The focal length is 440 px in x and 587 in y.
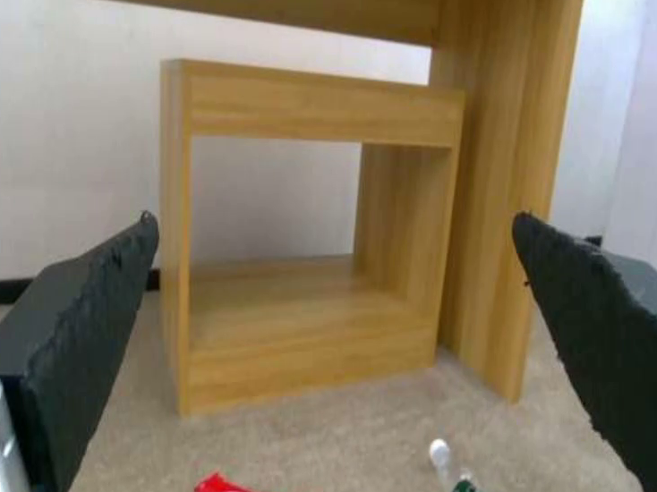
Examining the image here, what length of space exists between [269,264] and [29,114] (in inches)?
25.89

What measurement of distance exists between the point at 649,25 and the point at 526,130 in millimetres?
881

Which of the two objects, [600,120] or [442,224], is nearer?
[442,224]

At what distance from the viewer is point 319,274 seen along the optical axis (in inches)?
46.93

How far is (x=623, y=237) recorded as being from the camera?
1498 millimetres

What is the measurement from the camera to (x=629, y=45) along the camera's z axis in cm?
185.4

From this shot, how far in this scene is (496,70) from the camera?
3.131ft

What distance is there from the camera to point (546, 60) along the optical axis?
85.0cm

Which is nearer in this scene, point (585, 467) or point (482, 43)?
point (585, 467)

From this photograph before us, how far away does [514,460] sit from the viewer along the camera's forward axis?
818mm

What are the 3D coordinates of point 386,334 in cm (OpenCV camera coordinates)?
(12.7, 14.7, 97.8)

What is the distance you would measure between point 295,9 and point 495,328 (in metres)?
0.696

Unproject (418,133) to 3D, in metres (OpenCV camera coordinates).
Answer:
(0.185, -0.175, 0.905)

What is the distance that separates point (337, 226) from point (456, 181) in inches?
20.61

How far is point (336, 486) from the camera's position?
712 mm

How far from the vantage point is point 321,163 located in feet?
4.448

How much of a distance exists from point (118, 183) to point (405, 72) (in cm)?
92.5

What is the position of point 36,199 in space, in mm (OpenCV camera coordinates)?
(-733, -88, 1035)

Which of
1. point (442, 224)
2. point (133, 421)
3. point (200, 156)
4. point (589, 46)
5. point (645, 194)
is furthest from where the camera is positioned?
point (589, 46)

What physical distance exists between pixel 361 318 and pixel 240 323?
280mm

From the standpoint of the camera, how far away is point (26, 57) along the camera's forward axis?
969 mm

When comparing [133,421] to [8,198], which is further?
[8,198]

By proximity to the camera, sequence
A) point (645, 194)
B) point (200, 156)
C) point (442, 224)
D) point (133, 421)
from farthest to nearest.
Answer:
point (645, 194), point (200, 156), point (442, 224), point (133, 421)
